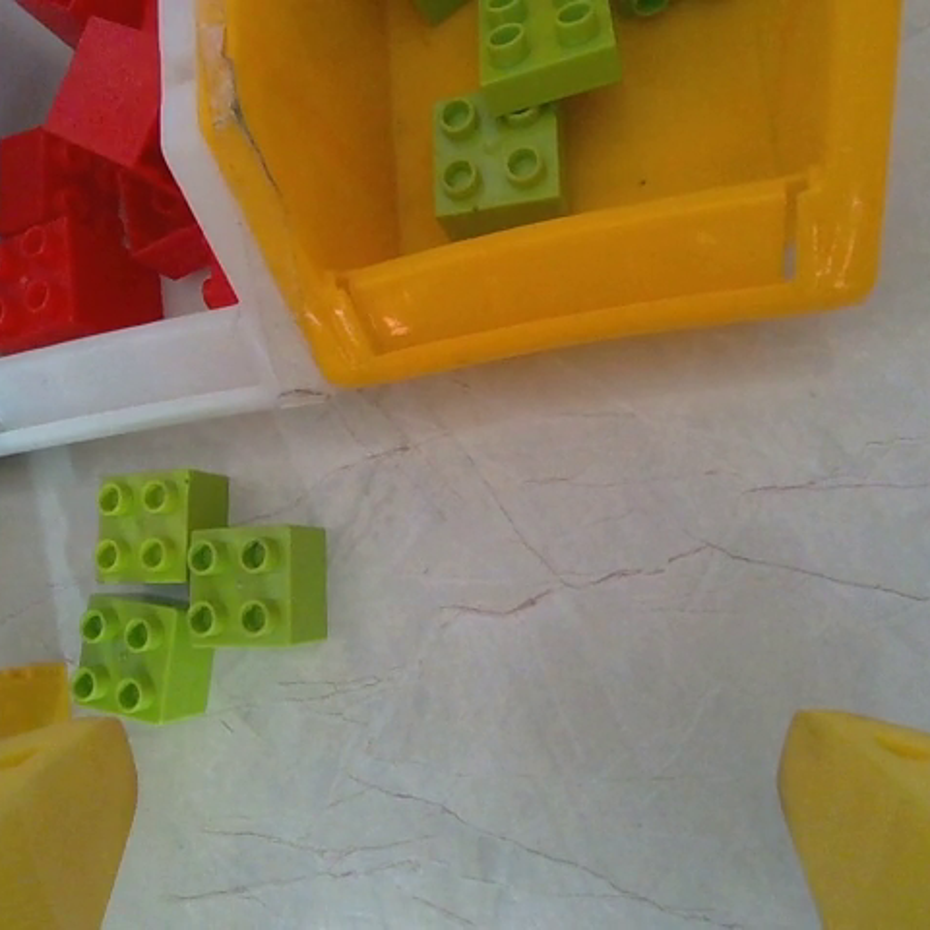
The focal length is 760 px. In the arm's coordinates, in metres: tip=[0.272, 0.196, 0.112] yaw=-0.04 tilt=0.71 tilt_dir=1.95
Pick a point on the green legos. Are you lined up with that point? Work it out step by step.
Green legos: at (258, 584)
Spot straight below the gripper: (590, 680)
Error right in the picture ≈ -0.081 m
Error up in the picture ≈ 0.025 m
Picture right, in the arm's axes = (cos(yaw), sin(yaw)) = (cos(-0.04), sin(-0.04)) = (0.999, -0.040)
Picture up, in the arm's axes = (-sin(yaw), cos(yaw)) = (0.040, 0.999)
Move = error right · picture right + error up · picture up = -0.081 · (0.999, -0.040) + 0.025 · (0.040, 0.999) = (-0.080, 0.028) m
New position = tip + move = (0.272, 0.196) + (-0.080, 0.028) = (0.192, 0.224) m
Length of the move = √((-0.080)² + 0.028²) = 0.085 m
Lined up (within 0.02 m)? 0.085 ≥ 0.02, so no
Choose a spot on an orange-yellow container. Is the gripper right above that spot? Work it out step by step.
Orange-yellow container: at (588, 262)
Spot straight below the gripper: (590, 680)
Error right in the picture ≈ 0.012 m
Error up in the picture ≈ 0.087 m
Picture right, in the arm's axes = (cos(yaw), sin(yaw)) = (cos(-0.04), sin(-0.04)) = (0.999, -0.040)
Picture up, in the arm's axes = (-sin(yaw), cos(yaw)) = (0.040, 0.999)
Move = error right · picture right + error up · picture up = 0.012 · (0.999, -0.040) + 0.087 · (0.040, 0.999) = (0.015, 0.086) m
New position = tip + move = (0.272, 0.196) + (0.015, 0.086) = (0.287, 0.282) m
Length of the move = √(0.015² + 0.086²) = 0.087 m
Lined up (within 0.02 m)? 0.087 ≥ 0.02, so no
